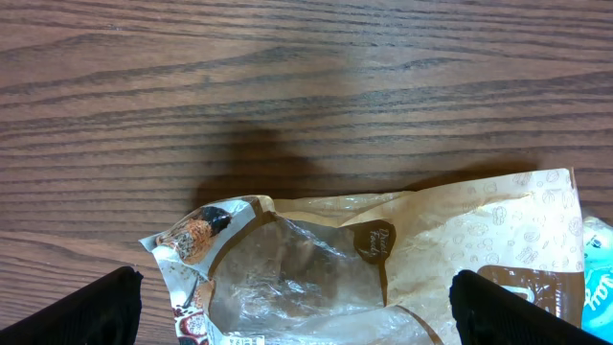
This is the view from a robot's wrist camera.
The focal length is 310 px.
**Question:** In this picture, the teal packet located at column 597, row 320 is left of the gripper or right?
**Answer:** right

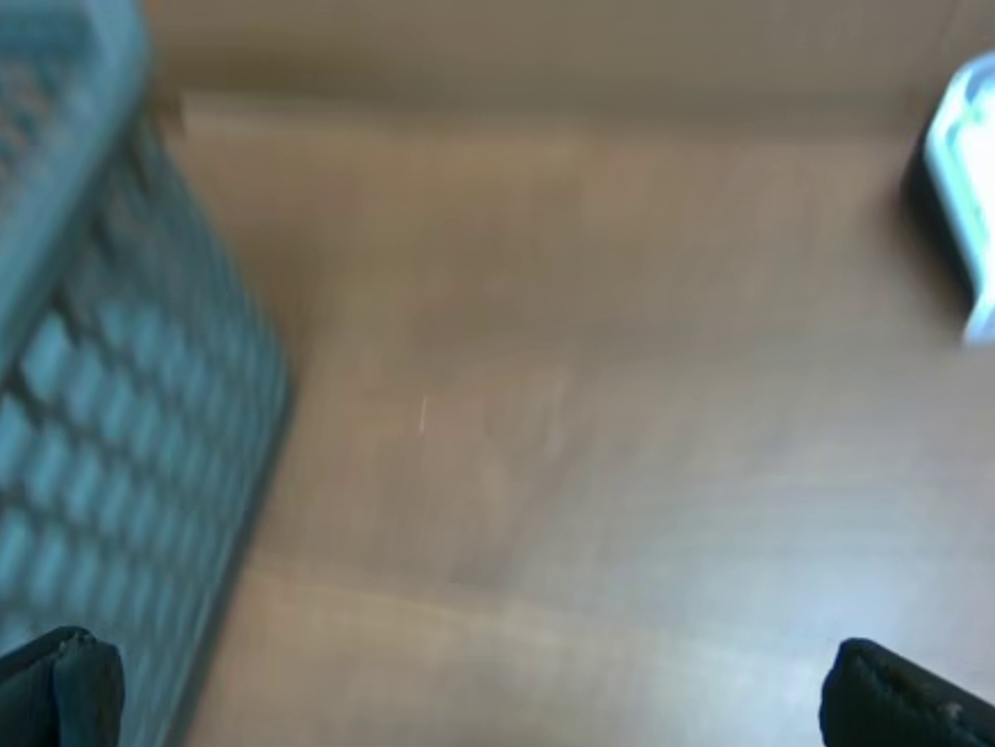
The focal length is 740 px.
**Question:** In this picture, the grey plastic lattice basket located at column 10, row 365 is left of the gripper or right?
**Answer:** left

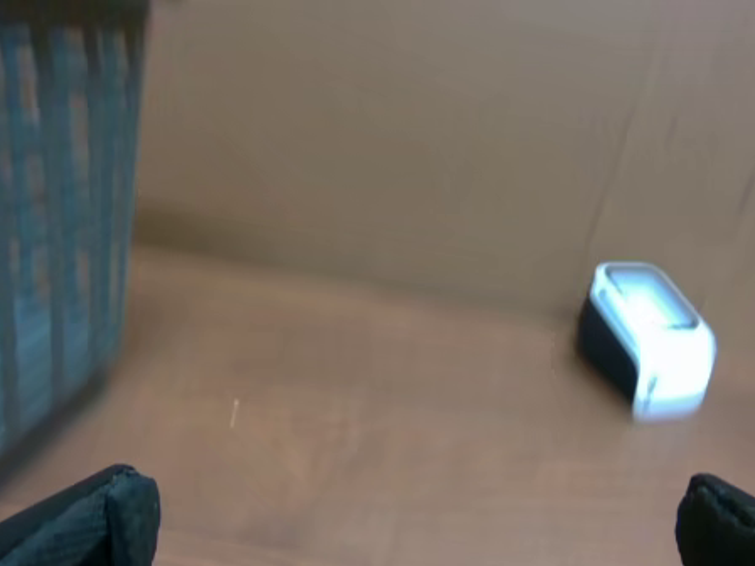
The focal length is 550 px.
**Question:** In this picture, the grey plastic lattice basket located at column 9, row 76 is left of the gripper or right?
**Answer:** left

